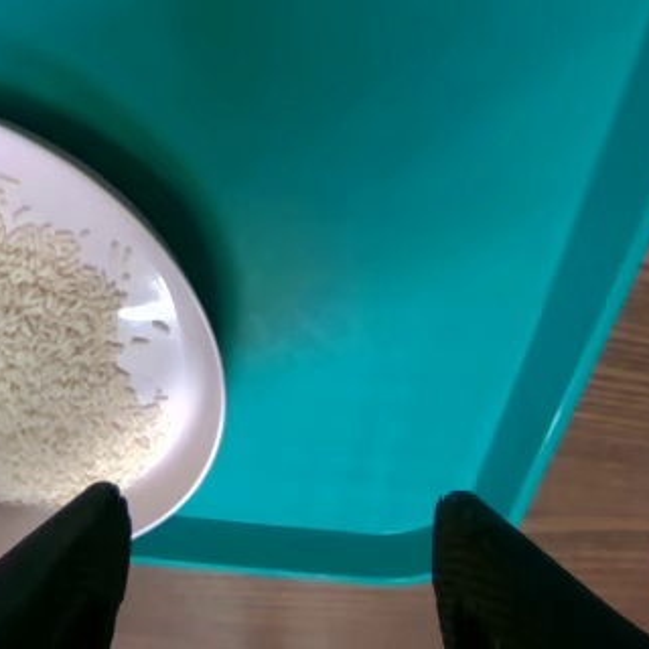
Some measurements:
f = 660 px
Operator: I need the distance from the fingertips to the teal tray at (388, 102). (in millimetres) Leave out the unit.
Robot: 123
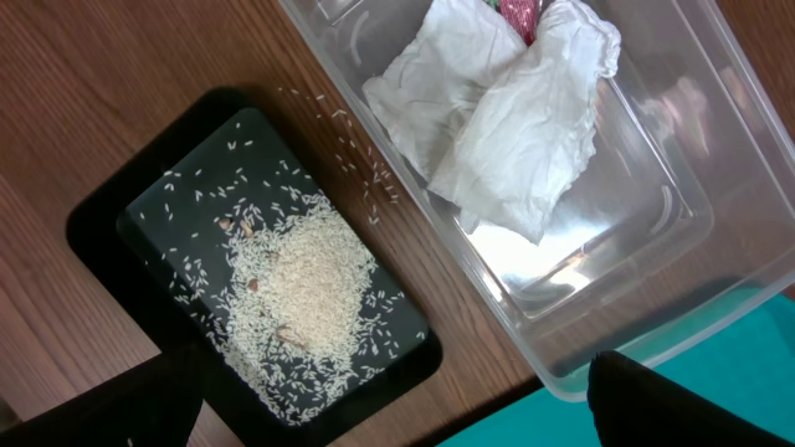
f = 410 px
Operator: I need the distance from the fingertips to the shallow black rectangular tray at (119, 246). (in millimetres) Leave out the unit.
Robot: 344
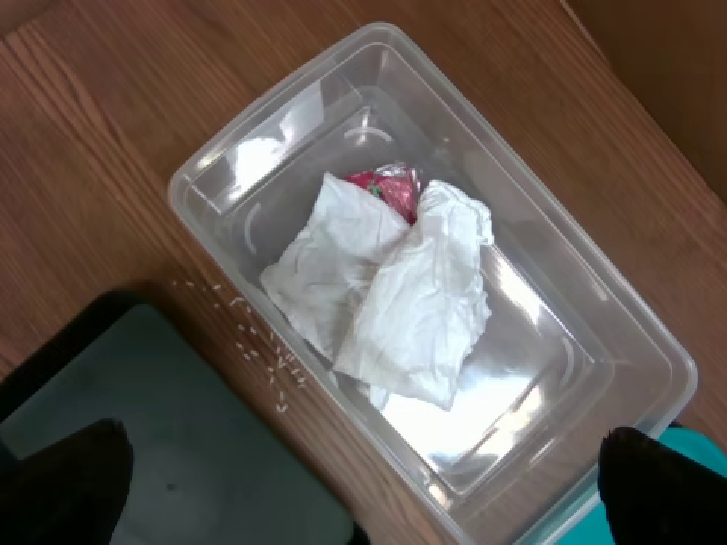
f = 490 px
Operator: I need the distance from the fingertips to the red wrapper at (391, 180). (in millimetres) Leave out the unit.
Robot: 313
